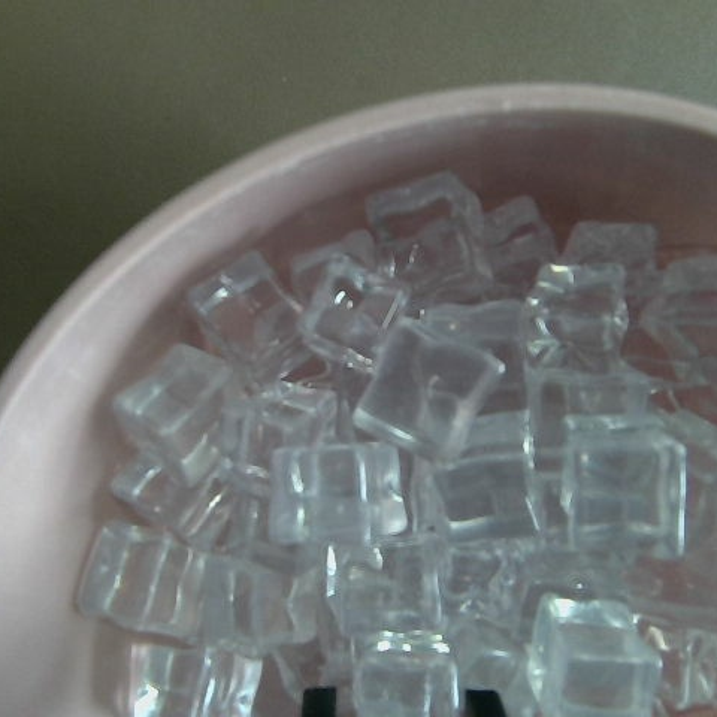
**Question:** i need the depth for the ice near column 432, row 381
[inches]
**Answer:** 5.6 in

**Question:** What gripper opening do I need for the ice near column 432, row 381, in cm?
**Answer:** 2.3 cm

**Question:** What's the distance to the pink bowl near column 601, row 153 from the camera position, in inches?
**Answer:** 4.8 in

